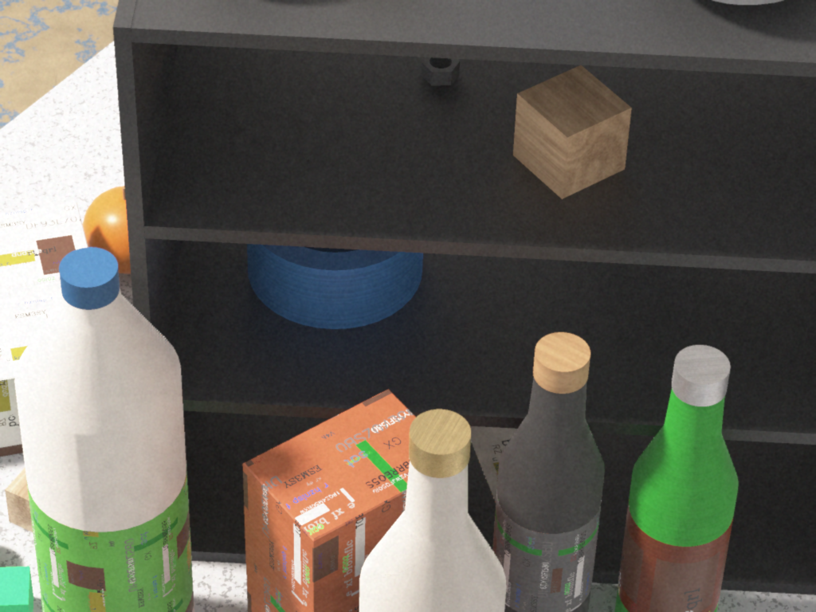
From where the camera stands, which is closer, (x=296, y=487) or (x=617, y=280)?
(x=296, y=487)

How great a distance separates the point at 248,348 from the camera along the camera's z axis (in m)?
1.49

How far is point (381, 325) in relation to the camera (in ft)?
4.94

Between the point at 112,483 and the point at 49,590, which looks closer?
the point at 112,483

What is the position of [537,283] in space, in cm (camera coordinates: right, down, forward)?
(7.8, -1.4, 153.4)

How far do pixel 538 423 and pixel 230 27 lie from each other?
0.29 metres

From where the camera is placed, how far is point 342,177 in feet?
4.58

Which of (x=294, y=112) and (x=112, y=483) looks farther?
(x=294, y=112)

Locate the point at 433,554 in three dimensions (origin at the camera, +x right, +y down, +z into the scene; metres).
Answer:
(0.013, 0.124, 1.266)

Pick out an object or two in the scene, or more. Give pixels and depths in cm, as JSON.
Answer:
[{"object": "bottle", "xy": [681, 497], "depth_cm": 140.4}]

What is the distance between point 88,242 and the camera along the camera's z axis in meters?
1.71

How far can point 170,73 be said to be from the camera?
1.45 metres

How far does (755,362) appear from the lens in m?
1.49

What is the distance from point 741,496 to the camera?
1.59 meters

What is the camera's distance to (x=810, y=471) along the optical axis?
1611mm

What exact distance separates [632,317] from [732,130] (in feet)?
0.47

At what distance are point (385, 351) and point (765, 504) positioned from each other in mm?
276

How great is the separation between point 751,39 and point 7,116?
1721mm
